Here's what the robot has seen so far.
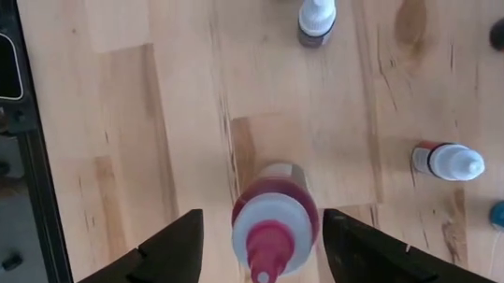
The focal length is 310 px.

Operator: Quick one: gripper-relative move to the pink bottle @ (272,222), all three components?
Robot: Along the gripper's own axes, the pink bottle @ (272,222) is offset from the fingertips by 0.0 cm to the right, 0.7 cm up and 1.1 cm back.
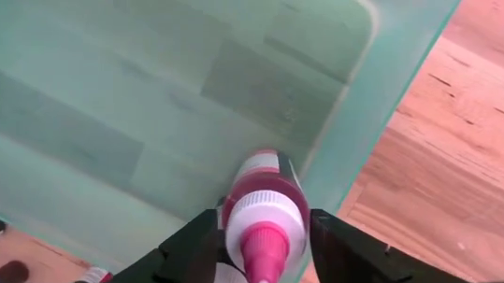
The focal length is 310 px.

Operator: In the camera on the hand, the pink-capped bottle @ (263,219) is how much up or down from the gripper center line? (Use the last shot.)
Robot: In tool coordinates, the vertical delta from the gripper's pointing axis to the pink-capped bottle @ (263,219) is 0.3 cm up.
